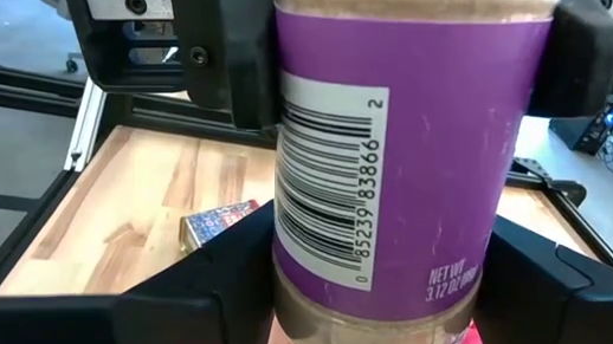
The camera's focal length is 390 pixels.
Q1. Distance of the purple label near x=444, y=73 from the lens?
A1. Around 4.7 centimeters.

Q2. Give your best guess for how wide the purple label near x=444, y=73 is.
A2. Something like 3.6 centimeters.

